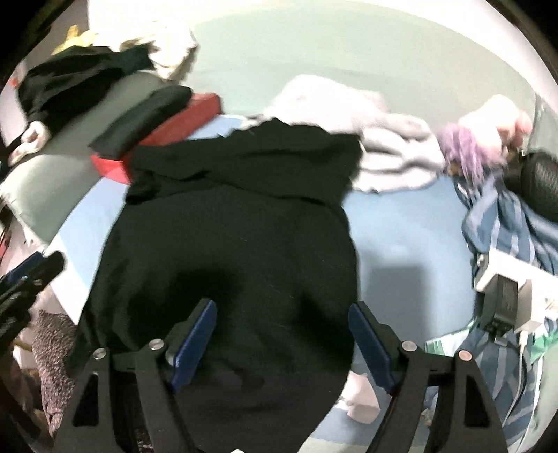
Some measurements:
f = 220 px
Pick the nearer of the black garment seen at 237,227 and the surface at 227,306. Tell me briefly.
Looks like the surface at 227,306.

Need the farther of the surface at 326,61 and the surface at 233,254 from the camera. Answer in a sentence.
The more distant is the surface at 326,61.

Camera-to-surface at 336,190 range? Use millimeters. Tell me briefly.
Around 320 mm.

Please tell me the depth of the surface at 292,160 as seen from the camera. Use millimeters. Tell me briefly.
Depth: 328 mm.

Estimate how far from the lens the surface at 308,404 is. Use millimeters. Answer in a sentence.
The camera is 174 mm from the surface at 308,404.

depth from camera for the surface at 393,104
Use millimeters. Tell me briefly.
Roughly 400 mm from the viewpoint.

